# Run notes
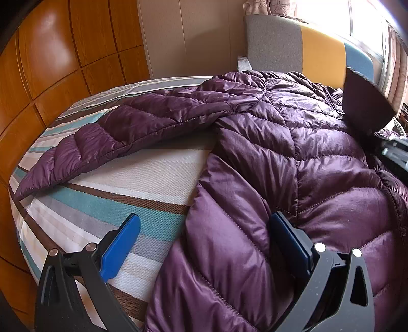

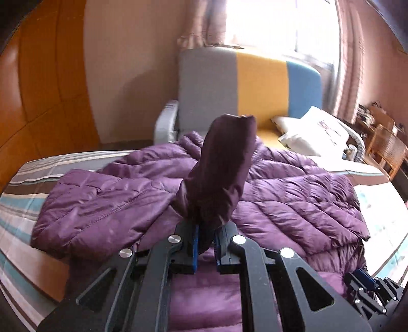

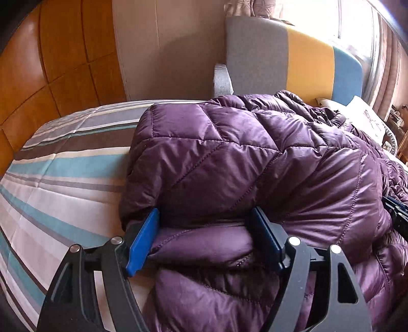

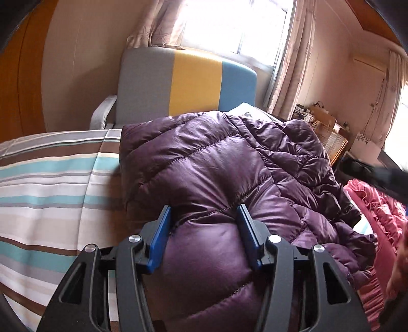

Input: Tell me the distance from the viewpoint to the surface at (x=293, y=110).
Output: 1410 millimeters from the camera.
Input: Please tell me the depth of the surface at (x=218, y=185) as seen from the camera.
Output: I'd estimate 140 millimeters.
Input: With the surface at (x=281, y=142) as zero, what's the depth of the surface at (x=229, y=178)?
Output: My estimate is -42 millimeters.
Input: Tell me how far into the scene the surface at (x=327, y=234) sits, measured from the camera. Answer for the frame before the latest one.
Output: Roughly 78 millimeters.
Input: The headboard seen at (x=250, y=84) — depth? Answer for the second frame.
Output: Around 860 millimeters.
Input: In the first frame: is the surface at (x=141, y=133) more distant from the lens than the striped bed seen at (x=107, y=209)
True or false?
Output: True
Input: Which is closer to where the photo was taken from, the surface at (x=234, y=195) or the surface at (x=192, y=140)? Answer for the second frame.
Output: The surface at (x=234, y=195).
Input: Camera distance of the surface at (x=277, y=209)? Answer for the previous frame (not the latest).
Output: Looks like 104 millimeters.
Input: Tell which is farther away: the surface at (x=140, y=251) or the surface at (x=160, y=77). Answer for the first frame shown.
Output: It's the surface at (x=160, y=77).
